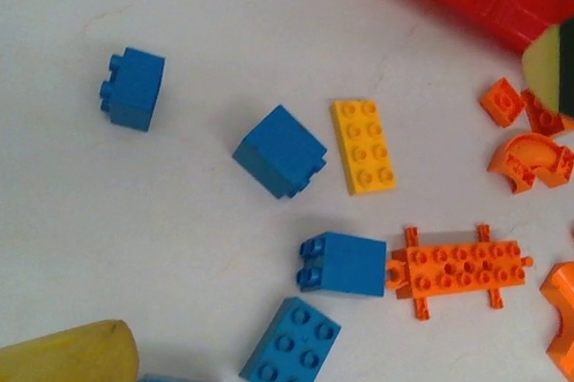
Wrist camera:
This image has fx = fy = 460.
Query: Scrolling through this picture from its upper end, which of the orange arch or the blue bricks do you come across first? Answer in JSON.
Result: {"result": "the blue bricks"}
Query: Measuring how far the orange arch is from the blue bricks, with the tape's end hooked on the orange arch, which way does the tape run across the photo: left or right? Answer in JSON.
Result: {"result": "left"}
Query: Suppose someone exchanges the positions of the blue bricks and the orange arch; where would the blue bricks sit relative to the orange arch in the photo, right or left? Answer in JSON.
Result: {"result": "right"}
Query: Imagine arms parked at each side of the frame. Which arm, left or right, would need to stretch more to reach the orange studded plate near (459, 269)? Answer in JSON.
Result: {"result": "left"}
